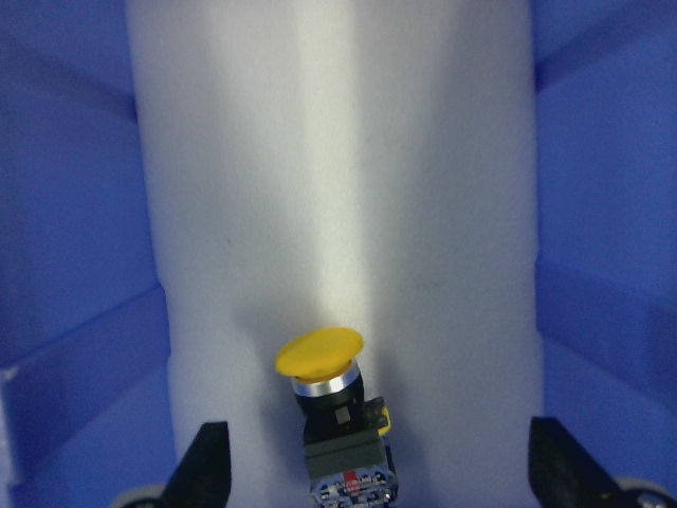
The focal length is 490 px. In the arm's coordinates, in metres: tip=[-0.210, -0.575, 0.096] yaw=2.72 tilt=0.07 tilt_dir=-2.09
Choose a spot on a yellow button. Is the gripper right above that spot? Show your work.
Yellow button: pixel (323, 360)
Going straight down, the gripper lands at: (365, 371)
Gap right in the image ≈ -0.018 m
Gap up in the image ≈ 0.013 m
Image right, in the arm's axes = (cos(yaw), sin(yaw)) = (cos(2.72), sin(2.72)) = (-0.912, 0.409)
Image up, in the arm's axes = (-sin(yaw), cos(yaw)) = (-0.409, -0.912)
Move = gap right × image right + gap up × image up = -0.018 × (-0.912, 0.409) + 0.013 × (-0.409, -0.912) = (0.011, -0.019) m
Target = tip + move = (-0.210, -0.575) + (0.011, -0.019) = (-0.199, -0.594) m
Distance to move = √(0.011² + (-0.019)²) = 0.022 m
Lined up (within 0.02 m)? 0.022 ≥ 0.02, so no
